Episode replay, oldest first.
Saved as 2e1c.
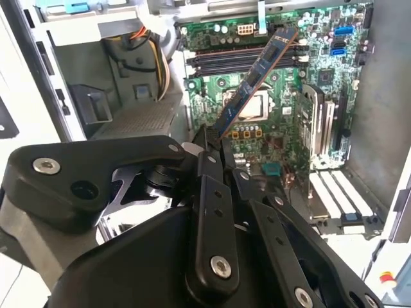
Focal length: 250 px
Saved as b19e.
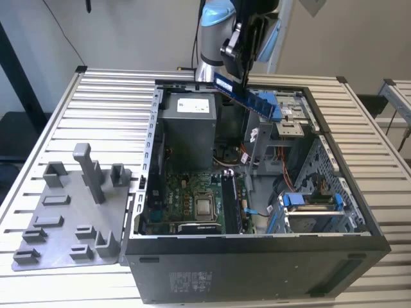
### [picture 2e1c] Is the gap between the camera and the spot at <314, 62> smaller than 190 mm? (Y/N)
N.

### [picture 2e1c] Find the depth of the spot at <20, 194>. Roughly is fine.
64 mm.

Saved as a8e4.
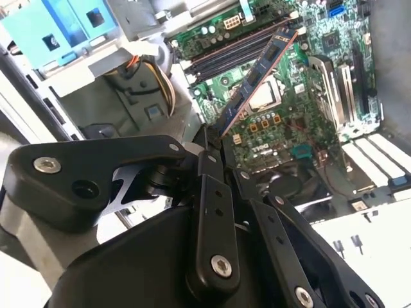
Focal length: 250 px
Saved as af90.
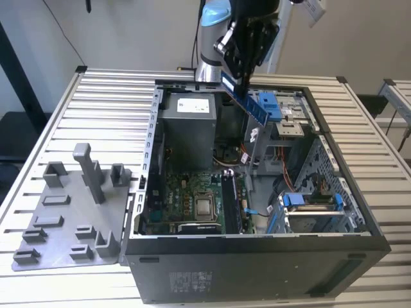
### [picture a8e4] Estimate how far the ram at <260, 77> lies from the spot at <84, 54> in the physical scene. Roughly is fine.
153 mm.

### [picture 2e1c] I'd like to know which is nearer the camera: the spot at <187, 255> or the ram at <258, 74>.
The spot at <187, 255>.

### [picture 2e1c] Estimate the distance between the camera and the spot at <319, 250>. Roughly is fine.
89 mm.

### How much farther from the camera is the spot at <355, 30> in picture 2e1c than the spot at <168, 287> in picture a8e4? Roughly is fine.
268 mm.

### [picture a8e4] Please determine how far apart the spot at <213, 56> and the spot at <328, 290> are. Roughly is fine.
312 mm.

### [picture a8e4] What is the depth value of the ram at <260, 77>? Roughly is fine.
148 mm.

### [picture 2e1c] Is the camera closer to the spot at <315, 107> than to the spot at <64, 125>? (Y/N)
N.

